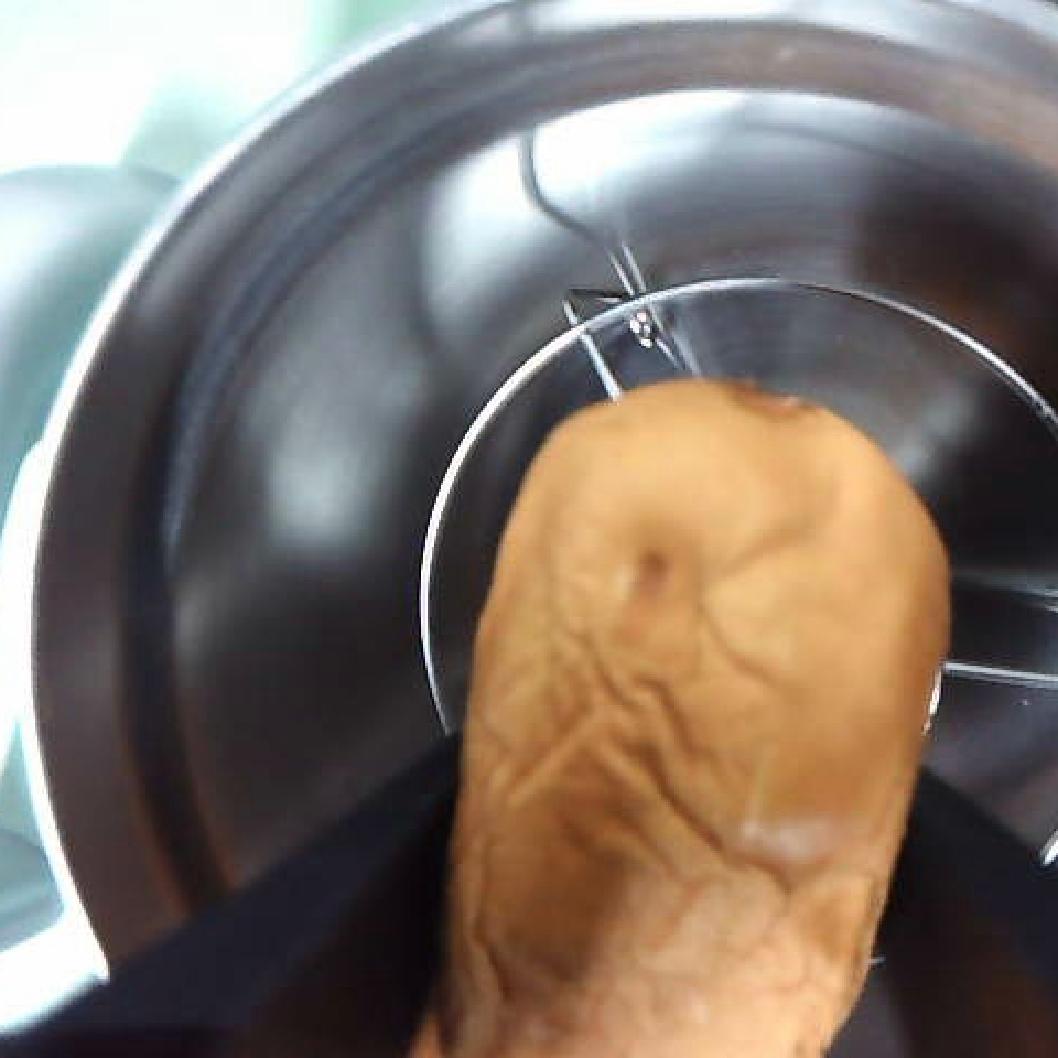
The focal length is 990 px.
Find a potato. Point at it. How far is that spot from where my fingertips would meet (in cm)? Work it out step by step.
Where the fingertips would meet: pixel (664, 764), depth ~ 12.3 cm
Potato: pixel (695, 726), depth ~ 8.0 cm
Ahead = object depth - fingertip depth = 8.0 - 12.3 = -4.3 cm
Right of the fingertips ~ 0.2 cm
Down from the fingertips ~ -1.3 cm
Total distance = sqrt(ahead**2 + right**2 + down**2) = sqrt((-4.3)**2 + 0.2**2 + (-1.3)**2) = 4.5 cm
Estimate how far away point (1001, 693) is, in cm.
19.7
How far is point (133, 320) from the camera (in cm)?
11.4
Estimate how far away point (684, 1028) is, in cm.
8.0
